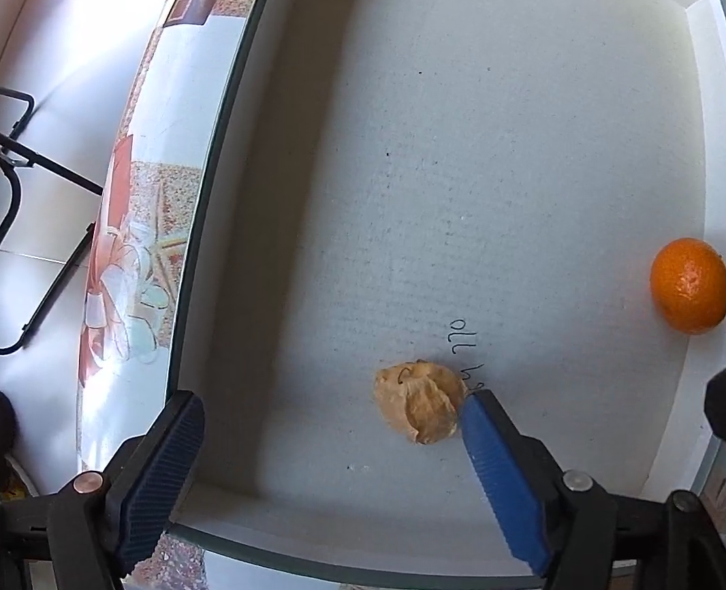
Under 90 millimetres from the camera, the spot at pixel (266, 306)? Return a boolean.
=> False
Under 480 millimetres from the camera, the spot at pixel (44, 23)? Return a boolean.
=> False
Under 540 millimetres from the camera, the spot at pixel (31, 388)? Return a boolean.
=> False
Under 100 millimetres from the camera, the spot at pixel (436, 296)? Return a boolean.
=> False
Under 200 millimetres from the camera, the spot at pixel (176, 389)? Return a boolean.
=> True
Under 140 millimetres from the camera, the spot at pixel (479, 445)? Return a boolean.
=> True
